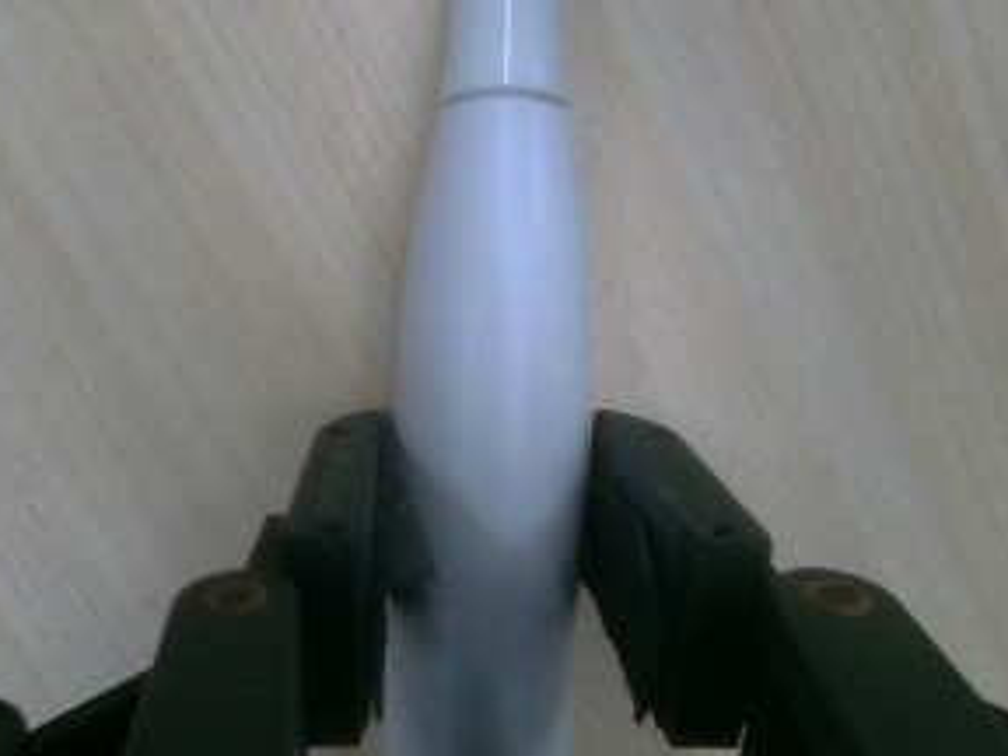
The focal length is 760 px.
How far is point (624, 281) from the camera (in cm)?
11.1
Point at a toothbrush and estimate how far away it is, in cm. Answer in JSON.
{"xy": [488, 393], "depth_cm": 8.1}
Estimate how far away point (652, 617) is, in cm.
7.5
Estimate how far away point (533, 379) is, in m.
0.08
